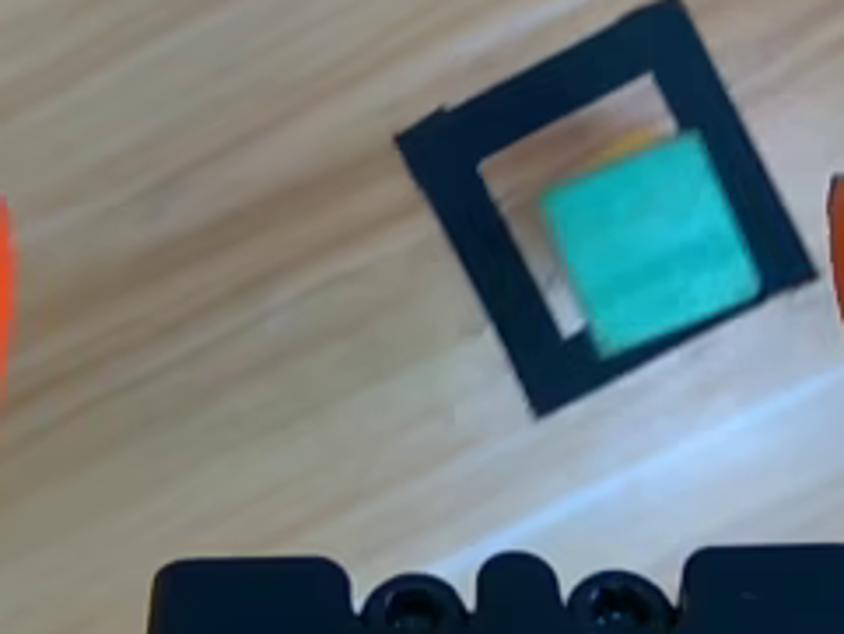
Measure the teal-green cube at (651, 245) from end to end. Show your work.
True size ≈ 5.2 cm
Endpoints: (617, 162), (685, 328)
Size in the image = sqrt((685 - 617)^2 + (328 - 162)^2) = 179 px
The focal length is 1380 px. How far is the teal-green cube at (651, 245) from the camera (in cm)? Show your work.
Depth = focal length * true size / size in the image = 1380 * 5.2 / 179 = 40.1 cm
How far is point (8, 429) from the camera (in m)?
0.46
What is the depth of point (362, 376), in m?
0.45
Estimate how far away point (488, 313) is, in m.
0.45
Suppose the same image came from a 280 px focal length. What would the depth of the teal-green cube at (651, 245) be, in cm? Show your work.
Depth = focal length * true size / size in the image = 280 * 5.2 / 179 = 8.1 cm
